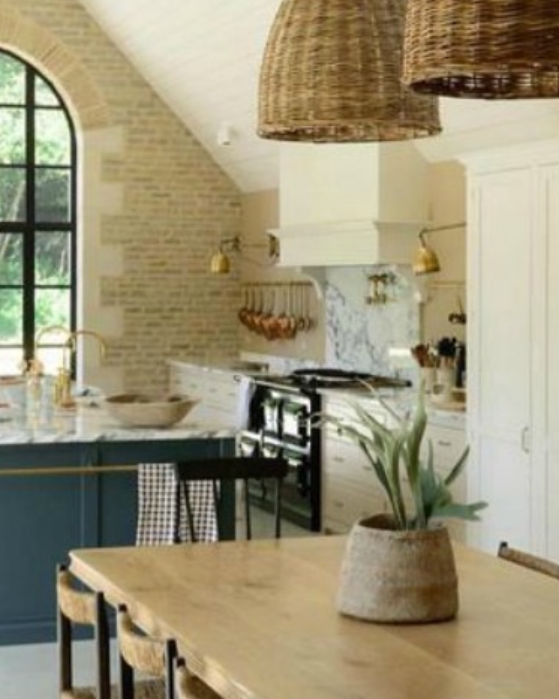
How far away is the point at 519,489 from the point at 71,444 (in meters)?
2.13

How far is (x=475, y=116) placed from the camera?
8874mm

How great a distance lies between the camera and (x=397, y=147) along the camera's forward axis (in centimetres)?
971

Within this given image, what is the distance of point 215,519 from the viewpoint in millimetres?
6883

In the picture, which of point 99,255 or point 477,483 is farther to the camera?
point 99,255

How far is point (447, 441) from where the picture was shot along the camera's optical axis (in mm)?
8289

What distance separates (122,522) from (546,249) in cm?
231

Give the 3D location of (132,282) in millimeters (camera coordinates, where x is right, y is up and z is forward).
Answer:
(-1268, 575, 13255)

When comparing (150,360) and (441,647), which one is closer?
(441,647)

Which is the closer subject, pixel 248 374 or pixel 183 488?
pixel 183 488

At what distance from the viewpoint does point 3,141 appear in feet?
42.7

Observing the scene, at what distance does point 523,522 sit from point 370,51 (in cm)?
432

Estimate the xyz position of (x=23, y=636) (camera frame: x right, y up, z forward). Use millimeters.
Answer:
(-1143, -1280, 6783)

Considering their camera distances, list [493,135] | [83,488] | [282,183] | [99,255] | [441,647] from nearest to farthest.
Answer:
[441,647]
[83,488]
[493,135]
[282,183]
[99,255]

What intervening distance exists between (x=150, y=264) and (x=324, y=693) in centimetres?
1055

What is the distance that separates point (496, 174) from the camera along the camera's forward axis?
7.41 m

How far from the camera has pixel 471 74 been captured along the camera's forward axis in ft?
9.42

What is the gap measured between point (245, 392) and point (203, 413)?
6.27 feet

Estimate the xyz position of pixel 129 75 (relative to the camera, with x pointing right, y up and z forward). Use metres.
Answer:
(-1.28, 2.33, 13.16)

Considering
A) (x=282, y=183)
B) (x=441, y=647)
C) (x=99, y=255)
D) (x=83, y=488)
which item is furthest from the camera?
(x=99, y=255)

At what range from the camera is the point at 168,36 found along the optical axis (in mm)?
11859

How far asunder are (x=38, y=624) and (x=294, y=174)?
15.2 ft

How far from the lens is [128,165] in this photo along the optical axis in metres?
13.2
